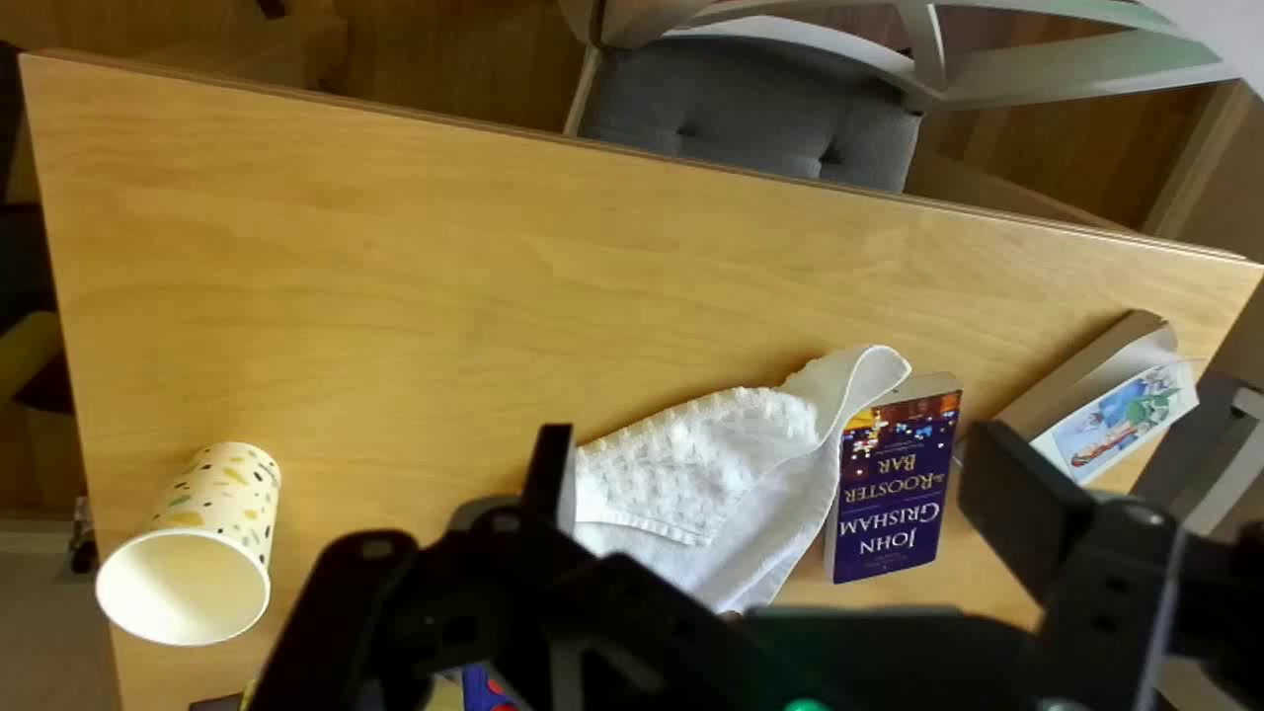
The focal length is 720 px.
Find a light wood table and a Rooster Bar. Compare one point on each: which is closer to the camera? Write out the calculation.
Light wood table: pixel (346, 326), depth ≈ 49.1 cm
Rooster Bar: pixel (894, 494), depth ≈ 64.6 cm
Comparison: 49.1 < 64.6
Closer to the camera: light wood table
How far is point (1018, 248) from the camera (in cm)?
56.7
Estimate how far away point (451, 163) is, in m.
0.46
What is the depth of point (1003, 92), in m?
0.59
